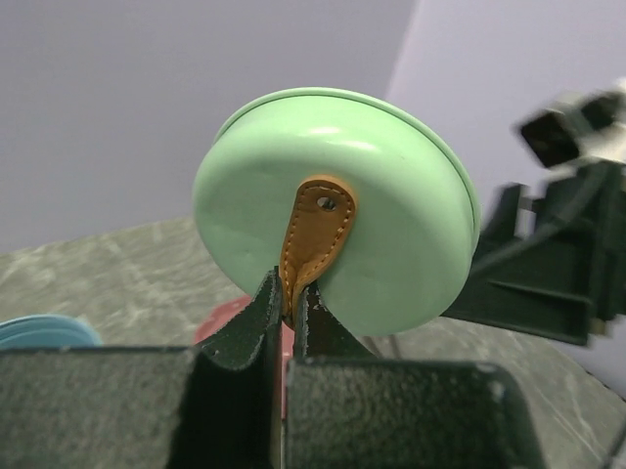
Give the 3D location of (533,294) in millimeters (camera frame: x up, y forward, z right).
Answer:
(-31, 204, 119)

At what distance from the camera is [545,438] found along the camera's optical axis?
517 mm

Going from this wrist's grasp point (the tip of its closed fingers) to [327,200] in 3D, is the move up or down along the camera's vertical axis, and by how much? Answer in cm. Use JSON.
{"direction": "up", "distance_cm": 2.9}

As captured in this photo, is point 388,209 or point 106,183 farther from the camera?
point 106,183

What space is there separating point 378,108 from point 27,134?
22.46 inches

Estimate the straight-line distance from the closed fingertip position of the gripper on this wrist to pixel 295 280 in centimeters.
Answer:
2.0

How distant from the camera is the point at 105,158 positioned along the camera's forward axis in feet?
1.93

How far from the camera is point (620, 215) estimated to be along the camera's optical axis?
0.20 metres

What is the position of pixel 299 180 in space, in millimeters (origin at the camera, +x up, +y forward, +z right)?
(17, 113, -3)

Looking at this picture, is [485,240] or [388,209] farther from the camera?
[485,240]

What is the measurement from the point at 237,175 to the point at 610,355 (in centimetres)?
77.8

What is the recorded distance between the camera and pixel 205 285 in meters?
0.60

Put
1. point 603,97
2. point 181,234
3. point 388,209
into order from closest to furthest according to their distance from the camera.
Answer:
point 388,209
point 603,97
point 181,234

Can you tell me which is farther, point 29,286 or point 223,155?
point 29,286

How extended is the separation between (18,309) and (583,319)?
23.99 inches

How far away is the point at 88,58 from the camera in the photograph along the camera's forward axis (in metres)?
0.50

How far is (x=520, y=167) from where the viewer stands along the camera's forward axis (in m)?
0.69

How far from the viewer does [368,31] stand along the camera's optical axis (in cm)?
74.5

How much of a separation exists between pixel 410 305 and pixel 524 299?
0.335 ft

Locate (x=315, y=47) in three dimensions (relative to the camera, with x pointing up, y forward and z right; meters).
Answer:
(0.346, 0.695, 0.007)

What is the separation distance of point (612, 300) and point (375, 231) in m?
0.17

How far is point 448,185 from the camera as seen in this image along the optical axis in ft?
0.37

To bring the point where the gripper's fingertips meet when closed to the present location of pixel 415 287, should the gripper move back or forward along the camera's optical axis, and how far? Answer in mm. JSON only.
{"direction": "back", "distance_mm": 18}

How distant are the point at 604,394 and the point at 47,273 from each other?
88.0cm

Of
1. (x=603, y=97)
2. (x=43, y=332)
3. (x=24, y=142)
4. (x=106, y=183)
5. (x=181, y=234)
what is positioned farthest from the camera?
(x=181, y=234)

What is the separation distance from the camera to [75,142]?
0.55 metres

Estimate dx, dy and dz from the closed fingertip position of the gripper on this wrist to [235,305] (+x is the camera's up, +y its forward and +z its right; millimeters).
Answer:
(-82, 411, -106)
